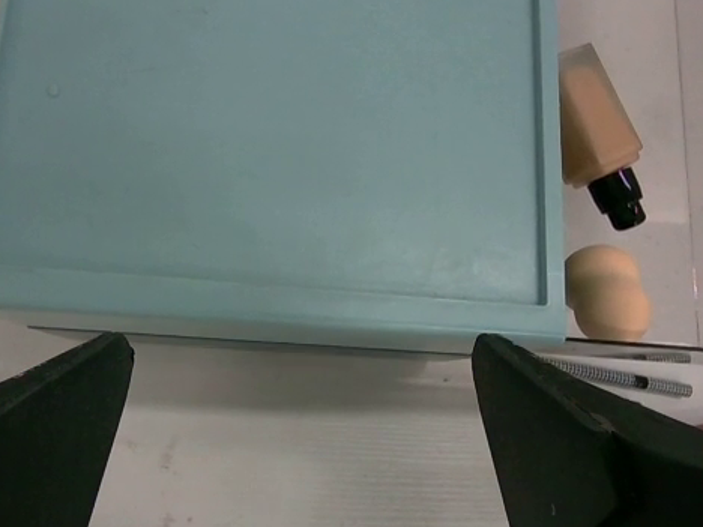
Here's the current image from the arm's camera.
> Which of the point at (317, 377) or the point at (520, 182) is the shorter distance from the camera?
The point at (520, 182)
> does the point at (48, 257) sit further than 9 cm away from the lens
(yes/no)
Yes
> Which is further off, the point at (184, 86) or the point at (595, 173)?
The point at (595, 173)
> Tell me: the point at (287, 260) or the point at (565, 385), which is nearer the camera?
The point at (565, 385)
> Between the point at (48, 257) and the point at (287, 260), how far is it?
8.6 cm
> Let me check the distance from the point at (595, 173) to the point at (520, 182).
8.8 cm
